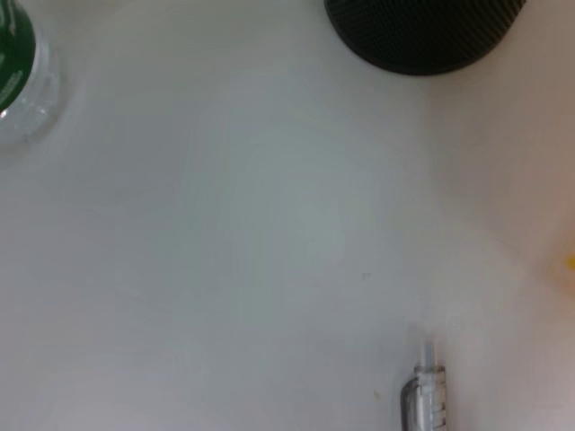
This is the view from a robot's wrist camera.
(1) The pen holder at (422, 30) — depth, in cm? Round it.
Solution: 19 centimetres.
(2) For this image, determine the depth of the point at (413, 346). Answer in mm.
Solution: 197 millimetres.
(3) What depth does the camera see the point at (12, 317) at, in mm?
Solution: 208 millimetres.
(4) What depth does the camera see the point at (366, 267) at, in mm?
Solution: 203 millimetres.
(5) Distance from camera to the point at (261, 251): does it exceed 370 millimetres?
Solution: Nope.
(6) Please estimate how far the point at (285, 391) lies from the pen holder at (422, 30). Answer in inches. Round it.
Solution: 5 inches.
